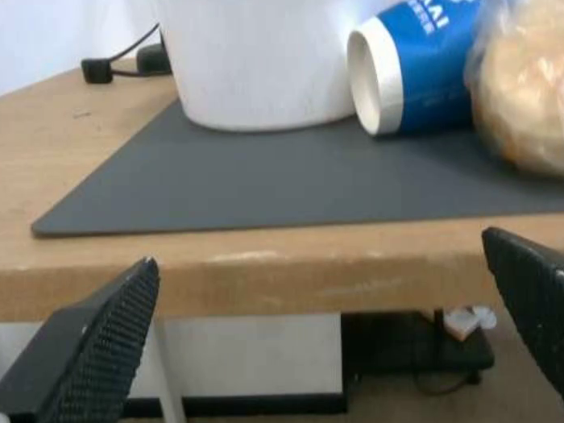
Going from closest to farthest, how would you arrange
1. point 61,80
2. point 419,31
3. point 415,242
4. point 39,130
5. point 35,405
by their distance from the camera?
1. point 35,405
2. point 415,242
3. point 419,31
4. point 39,130
5. point 61,80

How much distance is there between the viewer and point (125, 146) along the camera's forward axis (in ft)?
1.035

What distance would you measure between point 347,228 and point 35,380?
13.7cm

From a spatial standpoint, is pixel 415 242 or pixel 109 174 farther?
pixel 109 174

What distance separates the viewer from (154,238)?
0.637 ft

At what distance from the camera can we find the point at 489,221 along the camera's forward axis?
0.585 ft

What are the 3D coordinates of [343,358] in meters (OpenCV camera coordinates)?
(0.165, 0.295, 1.053)

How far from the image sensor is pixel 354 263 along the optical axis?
0.168 metres

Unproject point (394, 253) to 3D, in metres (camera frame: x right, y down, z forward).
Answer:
(0.047, 0.013, 0.166)

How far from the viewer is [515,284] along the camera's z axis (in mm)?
104

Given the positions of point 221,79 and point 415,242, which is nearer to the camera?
point 415,242

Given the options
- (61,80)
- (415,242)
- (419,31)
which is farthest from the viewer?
(61,80)

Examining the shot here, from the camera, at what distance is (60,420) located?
72mm

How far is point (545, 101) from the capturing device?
18.8cm

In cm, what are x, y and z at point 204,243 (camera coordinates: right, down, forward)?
(-3.6, 1.1, 18.6)

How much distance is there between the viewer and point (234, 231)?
192 mm

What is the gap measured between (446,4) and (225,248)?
18.4cm

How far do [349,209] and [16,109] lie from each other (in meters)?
0.467

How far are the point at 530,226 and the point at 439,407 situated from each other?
1022mm

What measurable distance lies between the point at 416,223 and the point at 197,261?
100 millimetres

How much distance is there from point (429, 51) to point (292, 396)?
94.2cm

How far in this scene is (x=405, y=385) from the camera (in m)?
1.125

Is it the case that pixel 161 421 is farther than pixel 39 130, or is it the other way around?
pixel 161 421
